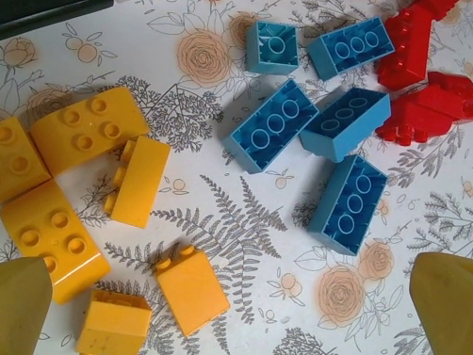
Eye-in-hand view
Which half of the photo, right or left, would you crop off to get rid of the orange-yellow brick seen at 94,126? Left
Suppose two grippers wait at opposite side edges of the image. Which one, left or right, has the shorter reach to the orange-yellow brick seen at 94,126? Left
